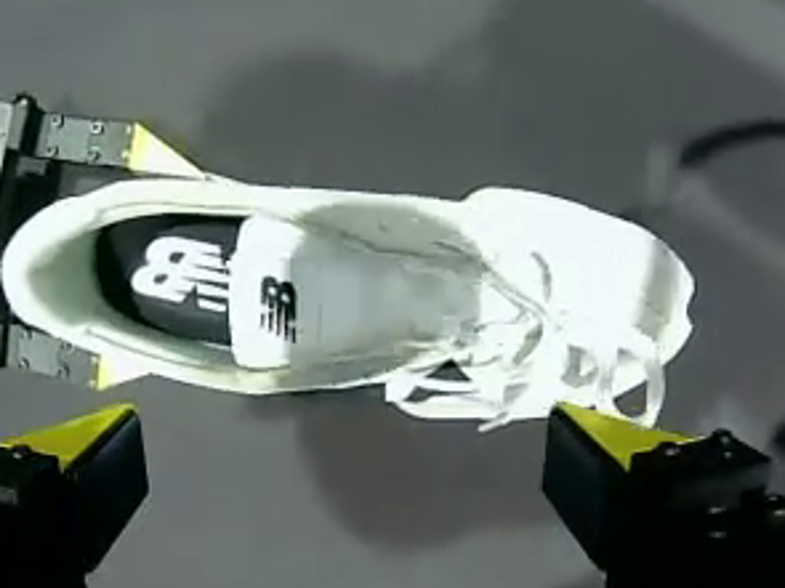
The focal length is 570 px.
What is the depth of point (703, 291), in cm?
27.1
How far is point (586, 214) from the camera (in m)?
0.22
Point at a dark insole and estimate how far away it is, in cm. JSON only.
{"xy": [163, 267], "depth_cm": 24.1}
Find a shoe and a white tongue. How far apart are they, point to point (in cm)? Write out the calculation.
Shoe: pixel (496, 307), depth ≈ 19.7 cm
White tongue: pixel (317, 294), depth ≈ 18.6 cm
Difference across the image ≈ 6.4 cm
Depth difference = 19.7 − 18.6 = 1.1 cm
Total distance = √(difference across the image² + depth difference²) = √(6.4² + 1.1²) = 6.5 cm
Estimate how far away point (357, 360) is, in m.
0.19
